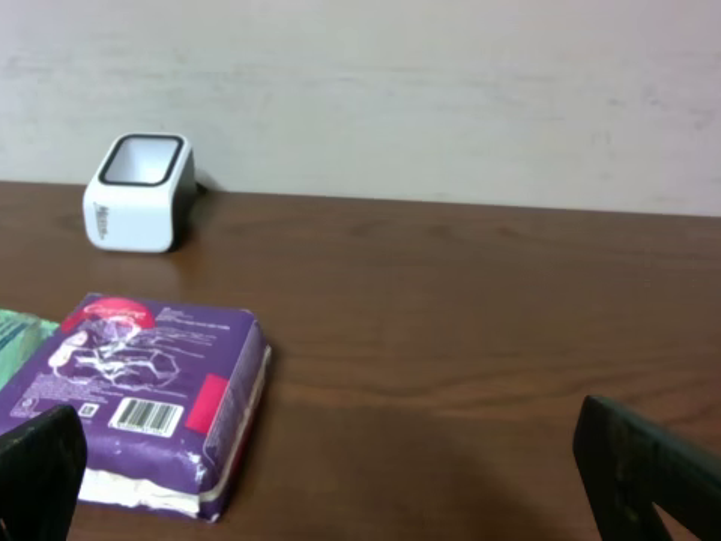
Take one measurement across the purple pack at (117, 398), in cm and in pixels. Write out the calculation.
Real span ≈ 12.7 cm
Opposite edges: (9, 382), (250, 419)
Apparent span = √((250 − 9)² + (419 − 382)²) = 244 px
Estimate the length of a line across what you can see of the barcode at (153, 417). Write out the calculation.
Real span ≈ 3.0 cm
Opposite edges: (115, 411), (176, 422)
Apparent span = √((176 − 115)² + (422 − 411)²) = 62 px
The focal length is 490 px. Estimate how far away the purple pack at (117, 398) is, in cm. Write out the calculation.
Depth = focal length × real span ÷ apparent span = 490 × 12.7 ÷ 244 = 25.5 cm
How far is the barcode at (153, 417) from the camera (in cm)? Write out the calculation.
Depth = focal length × real span ÷ apparent span = 490 × 3.0 ÷ 62 = 23.7 cm
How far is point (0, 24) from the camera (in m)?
0.526
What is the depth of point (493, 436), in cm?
29.6
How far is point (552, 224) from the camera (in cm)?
53.9
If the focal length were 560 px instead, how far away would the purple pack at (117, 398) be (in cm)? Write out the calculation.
Depth = focal length × real span ÷ apparent span = 560 × 12.7 ÷ 244 = 29.1 cm
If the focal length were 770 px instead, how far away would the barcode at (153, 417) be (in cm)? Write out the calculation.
Depth = focal length × real span ÷ apparent span = 770 × 3.0 ÷ 62 = 37.3 cm
